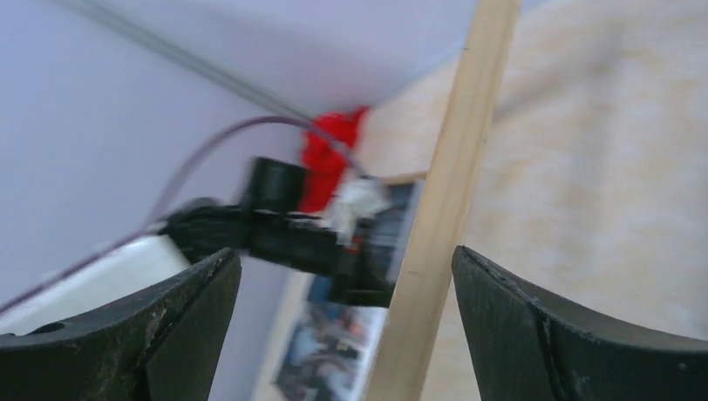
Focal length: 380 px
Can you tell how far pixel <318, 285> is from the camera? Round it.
Looks like 70 cm.

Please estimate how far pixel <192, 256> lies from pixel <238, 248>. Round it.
Roughly 5 cm in a straight line.

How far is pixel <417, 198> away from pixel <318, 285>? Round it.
Approximately 28 cm.

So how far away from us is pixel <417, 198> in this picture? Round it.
It's 54 cm away.

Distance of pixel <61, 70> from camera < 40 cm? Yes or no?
No

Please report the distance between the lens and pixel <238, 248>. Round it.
It's about 41 cm away.

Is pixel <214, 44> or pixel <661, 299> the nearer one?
The closer one is pixel <661, 299>.

